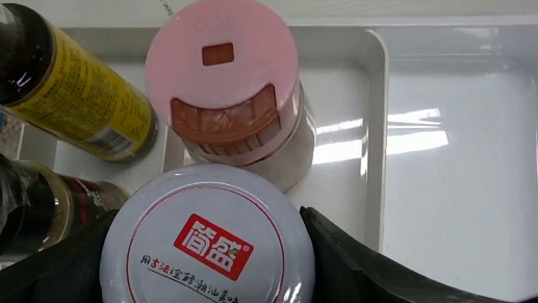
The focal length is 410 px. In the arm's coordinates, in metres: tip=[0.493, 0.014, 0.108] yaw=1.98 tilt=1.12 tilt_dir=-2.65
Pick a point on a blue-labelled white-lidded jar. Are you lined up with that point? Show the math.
Blue-labelled white-lidded jar: pixel (208, 257)
Spot straight below the gripper: (213, 217)
Gap right in the picture ≈ 0.008 m
Gap up in the picture ≈ -0.014 m
Picture right, in the arm's axes = (cos(yaw), sin(yaw)) = (cos(1.98), sin(1.98)) = (-0.398, 0.917)
Picture up, in the arm's axes = (-sin(yaw), cos(yaw)) = (-0.917, -0.398)
Move = gap right * picture right + gap up * picture up = 0.008 * (-0.398, 0.917) + (-0.014) * (-0.917, -0.398) = (0.010, 0.013) m
Target = tip + move = (0.493, 0.014) + (0.010, 0.013) = (0.503, 0.027) m
Length of the move = sqrt(0.010^2 + 0.013^2) = 0.016 m
Lined up (within 0.02 m)? 0.016 < 0.02, so yes
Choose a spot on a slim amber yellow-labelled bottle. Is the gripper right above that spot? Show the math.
Slim amber yellow-labelled bottle: pixel (16, 62)
Spot straight below the gripper: (213, 217)
Gap right in the picture ≈ -0.054 m
Gap up in the picture ≈ 0.045 m
Picture right, in the arm's axes = (cos(yaw), sin(yaw)) = (cos(1.98), sin(1.98)) = (-0.398, 0.917)
Picture up, in the arm's axes = (-sin(yaw), cos(yaw)) = (-0.917, -0.398)
Move = gap right * picture right + gap up * picture up = -0.054 * (-0.398, 0.917) + 0.045 * (-0.917, -0.398) = (-0.020, -0.067) m
Target = tip + move = (0.493, 0.014) + (-0.020, -0.067) = (0.473, -0.053) m
Length of the move = sqrt((-0.020)^2 + (-0.067)^2) = 0.070 m
Lined up (within 0.02 m)? 0.070 >= 0.02, so no
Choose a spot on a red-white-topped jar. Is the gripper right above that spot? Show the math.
Red-white-topped jar: pixel (222, 67)
Spot straight below the gripper: (213, 217)
Gap right in the picture ≈ 0.011 m
Gap up in the picture ≈ 0.040 m
Picture right, in the arm's axes = (cos(yaw), sin(yaw)) = (cos(1.98), sin(1.98)) = (-0.398, 0.917)
Picture up, in the arm's axes = (-sin(yaw), cos(yaw)) = (-0.917, -0.398)
Move = gap right * picture right + gap up * picture up = 0.011 * (-0.398, 0.917) + 0.040 * (-0.917, -0.398) = (-0.041, -0.006) m
Target = tip + move = (0.493, 0.014) + (-0.041, -0.006) = (0.452, 0.008) m
Length of the move = sqrt((-0.041)^2 + (-0.006)^2) = 0.041 m
Lined up (within 0.02 m)? 0.041 >= 0.02, so no
